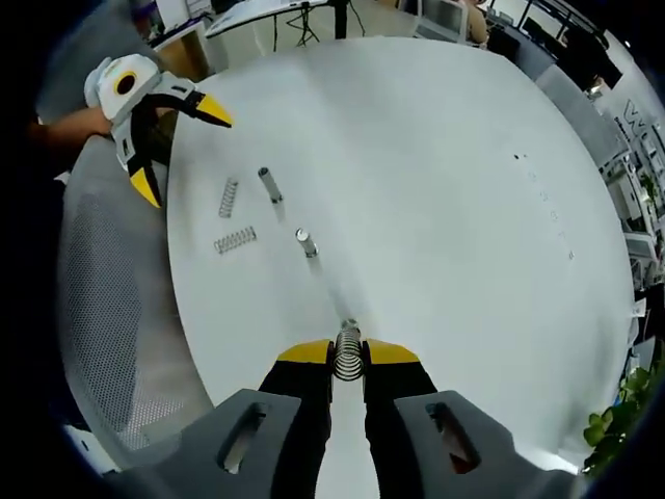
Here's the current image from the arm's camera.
From the viewpoint of this photo, the spot at (470, 166) is 271 mm away.
From the viewpoint of this photo, the spring at (350, 355) is 107 mm away.
From the viewpoint of this photo, the spot at (409, 75) is 338 mm away.
From the viewpoint of this photo, the spot at (312, 75) is 328 mm away.
From the viewpoint of this photo, the spot at (502, 282) is 224 mm away.
From the viewpoint of this photo, the spot at (461, 77) is 358 mm away.
